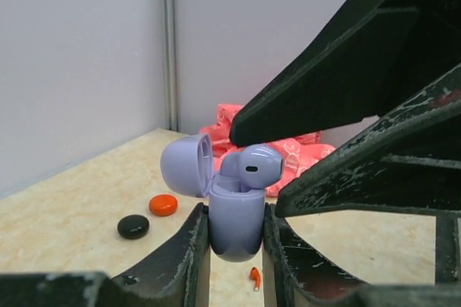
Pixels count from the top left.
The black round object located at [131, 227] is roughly 1.9 inches across.
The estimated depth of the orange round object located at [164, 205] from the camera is 23.8 inches.
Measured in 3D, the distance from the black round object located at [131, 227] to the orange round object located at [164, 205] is 3.0 inches.
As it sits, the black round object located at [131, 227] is 0.7 inches tall.
